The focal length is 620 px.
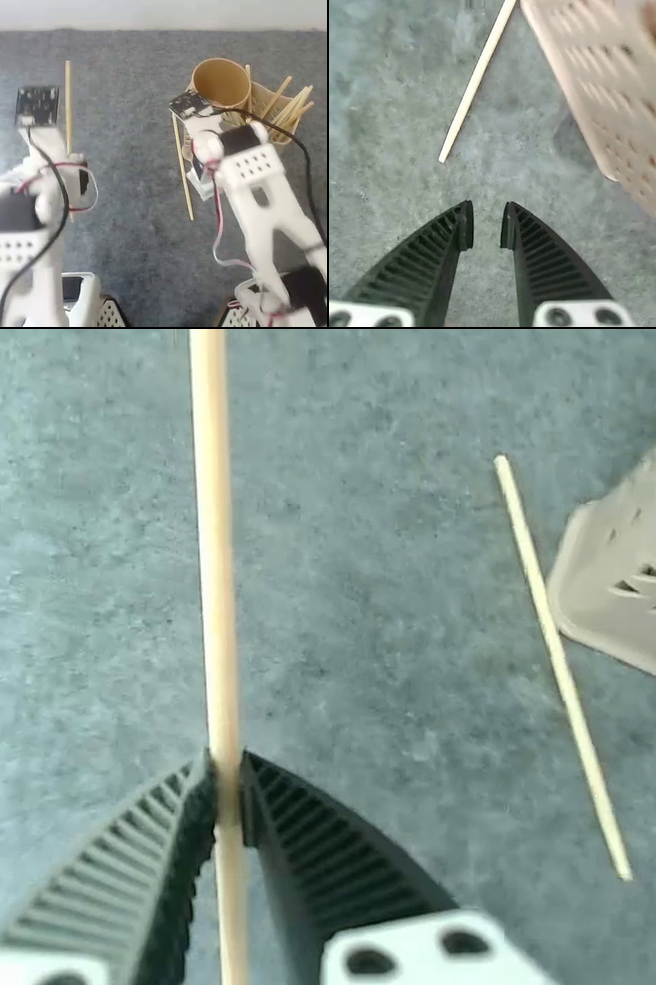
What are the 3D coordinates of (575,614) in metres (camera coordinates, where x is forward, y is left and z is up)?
(0.284, -0.110, 0.019)

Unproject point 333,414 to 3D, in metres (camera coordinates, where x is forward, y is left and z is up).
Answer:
(0.306, -0.003, 0.120)

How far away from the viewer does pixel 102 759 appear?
25.0cm

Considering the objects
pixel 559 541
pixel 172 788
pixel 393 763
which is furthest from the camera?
pixel 559 541

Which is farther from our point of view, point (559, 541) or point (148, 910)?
point (559, 541)

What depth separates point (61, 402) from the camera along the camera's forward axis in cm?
29.0

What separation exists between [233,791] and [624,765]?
210 millimetres

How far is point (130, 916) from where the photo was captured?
82 mm

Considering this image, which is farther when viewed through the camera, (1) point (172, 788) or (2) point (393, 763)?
(2) point (393, 763)

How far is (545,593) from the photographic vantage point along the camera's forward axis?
293mm

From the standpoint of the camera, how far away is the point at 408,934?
7.5 cm

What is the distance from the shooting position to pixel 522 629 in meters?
0.288

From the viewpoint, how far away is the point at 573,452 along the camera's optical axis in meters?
0.315

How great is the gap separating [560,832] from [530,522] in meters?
0.142

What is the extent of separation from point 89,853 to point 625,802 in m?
0.244

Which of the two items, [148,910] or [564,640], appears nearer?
[148,910]

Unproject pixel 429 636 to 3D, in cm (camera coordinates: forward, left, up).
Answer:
(28.2, -4.6, 1.0)

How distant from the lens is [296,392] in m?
0.307

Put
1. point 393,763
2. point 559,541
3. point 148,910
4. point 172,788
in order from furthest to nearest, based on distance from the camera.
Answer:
point 559,541 > point 393,763 > point 172,788 > point 148,910

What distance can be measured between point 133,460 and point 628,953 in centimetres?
30.1

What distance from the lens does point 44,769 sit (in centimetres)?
24.7

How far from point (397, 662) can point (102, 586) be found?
13.6 centimetres

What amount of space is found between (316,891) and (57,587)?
0.224 metres
